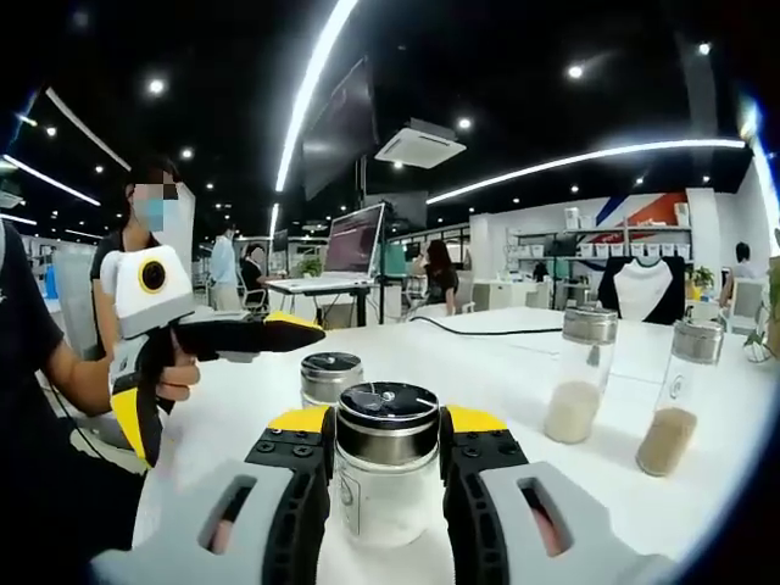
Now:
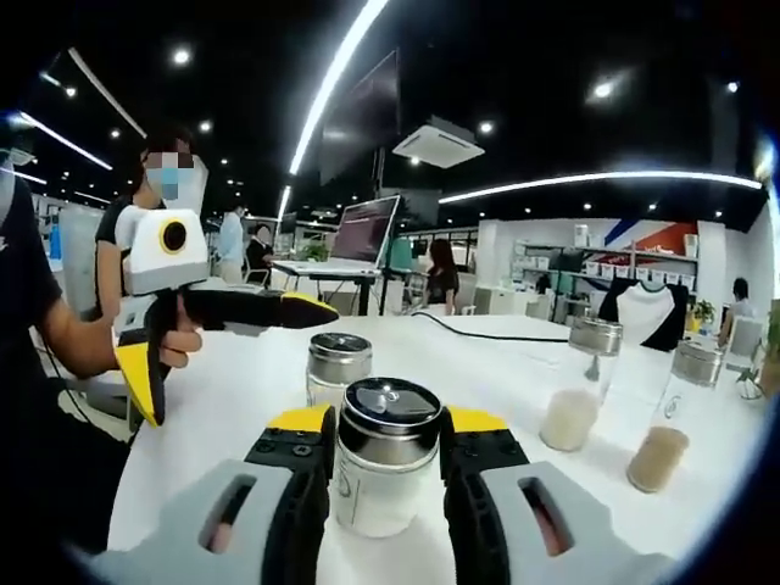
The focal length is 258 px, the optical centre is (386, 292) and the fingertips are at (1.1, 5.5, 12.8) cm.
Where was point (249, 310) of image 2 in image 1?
[238, 337]
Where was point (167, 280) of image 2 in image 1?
[155, 319]
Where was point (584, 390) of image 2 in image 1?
[584, 381]
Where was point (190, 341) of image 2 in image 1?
[188, 374]
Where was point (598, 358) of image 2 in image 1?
[596, 347]
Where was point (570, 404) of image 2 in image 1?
[572, 396]
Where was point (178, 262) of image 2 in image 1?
[162, 300]
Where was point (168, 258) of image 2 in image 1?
[151, 298]
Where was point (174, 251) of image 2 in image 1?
[156, 290]
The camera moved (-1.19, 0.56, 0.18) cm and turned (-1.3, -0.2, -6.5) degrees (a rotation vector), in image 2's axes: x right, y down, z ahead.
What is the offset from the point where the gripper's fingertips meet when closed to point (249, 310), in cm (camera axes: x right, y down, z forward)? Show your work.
Same point in image 1: (238, 337)
Lens distortion: too large to triangulate
Depth by eye: about 17.6 cm
Right of the camera: about -10.4 cm
Down from the camera: about 1.4 cm
Offset = (right, down, depth) - fingertips = (-10.4, 1.4, 17.6) - (1.1, 5.5, 12.8) = (-11.5, -4.1, 4.8) cm
Would closing now pinch that exact spot? no
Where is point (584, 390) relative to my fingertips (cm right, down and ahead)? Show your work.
Same point in image 1: (584, 381)
Lens distortion: too large to triangulate
Depth by eye: about 15.7 cm
Right of the camera: about 16.5 cm
Down from the camera: about 8.3 cm
Offset = (right, down, depth) - fingertips = (16.5, 8.3, 15.7) - (1.1, 5.5, 12.8) = (15.4, 2.8, 2.9) cm
Would closing now pinch that exact spot? no
